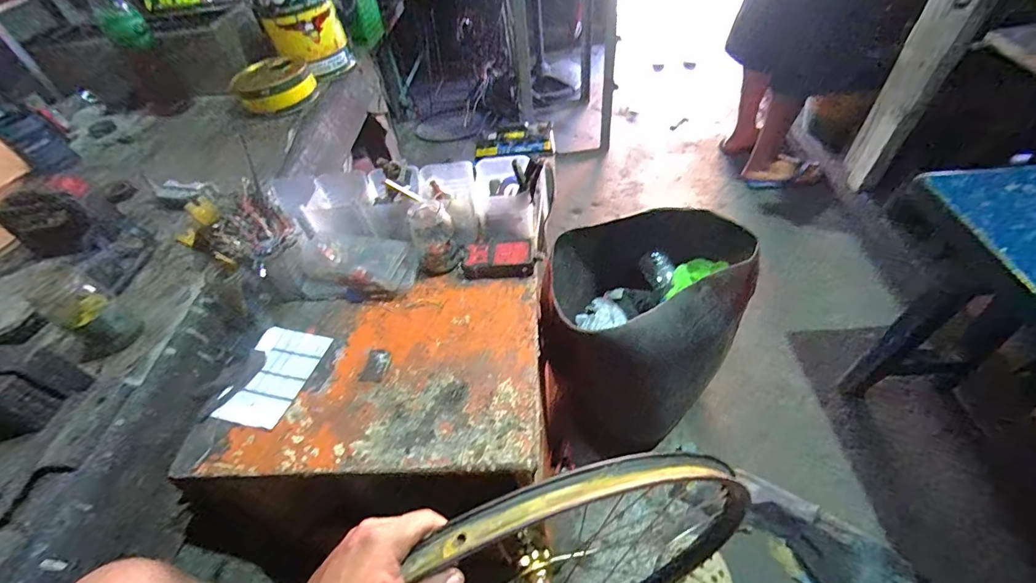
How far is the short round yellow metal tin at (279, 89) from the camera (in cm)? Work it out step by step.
Edge pixels: (229, 85), (317, 85)
Physical span ≈ 19.5 cm
Span in pixels = 317 - 229 = 88 px
Focal length ≈ 450 px
Distance from the camera = focal length × physical span / span in pixels = 450 × 19.5 / 88 = 99.7 cm
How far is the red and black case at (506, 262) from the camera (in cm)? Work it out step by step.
Edge pixels: (463, 261), (541, 258)
Physical span ≈ 11.9 cm
Span in pixels = √((541 - 463)² + (261 - 258)²) = 78 px
Distance from the camera = focal length × physical span / span in pixels = 450 × 11.9 / 78 = 68.7 cm
